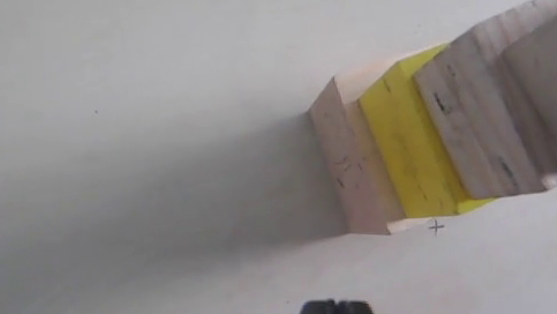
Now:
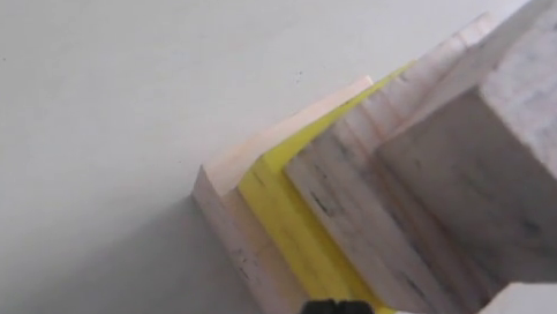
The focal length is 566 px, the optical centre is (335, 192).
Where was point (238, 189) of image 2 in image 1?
[359, 101]
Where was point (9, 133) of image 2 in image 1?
[176, 30]
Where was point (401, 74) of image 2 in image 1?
[533, 1]
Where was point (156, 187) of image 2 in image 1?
[280, 99]
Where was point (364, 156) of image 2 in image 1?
[493, 54]
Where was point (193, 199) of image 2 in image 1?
[308, 115]
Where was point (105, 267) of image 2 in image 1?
[229, 155]
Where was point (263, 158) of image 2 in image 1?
[398, 65]
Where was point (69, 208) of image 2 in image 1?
[210, 101]
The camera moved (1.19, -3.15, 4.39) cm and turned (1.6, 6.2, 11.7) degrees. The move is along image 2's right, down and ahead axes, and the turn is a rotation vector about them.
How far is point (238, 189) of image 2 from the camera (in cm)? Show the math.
In image 1: (359, 101)
Lens distortion: small
Corrected for the turn = (359, 101) rotated by (-1.6, -6.2, -11.7) degrees = (281, 120)
Parallax in y = 120 - 189 = -69 px
Pixels from centre = 120 - 192 = -72 px
Depth = (focal length * move down - pixels from centre * move ahead) / parallax = (566 * (-3.15) - (-72) * 4.39) / (-69) = (-1782.9 - (-316.08)) / (-69) = -1466.82 / (-69) = 21.3 cm
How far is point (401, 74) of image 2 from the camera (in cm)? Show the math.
In image 1: (533, 1)
Lens distortion: small
Corrected for the turn = (533, 1) rotated by (-1.6, -6.2, -11.7) degrees = (426, -5)
Parallax in y = -5 - 74 = -79 px
Pixels from centre = -5 - 192 = -197 px
Depth = (focal length * move down - pixels from centre * move ahead) / parallax = (566 * (-3.15) - (-197) * 4.39) / (-79) = (-1782.9 - (-864.83)) / (-79) = -918.07 / (-79) = 11.6 cm
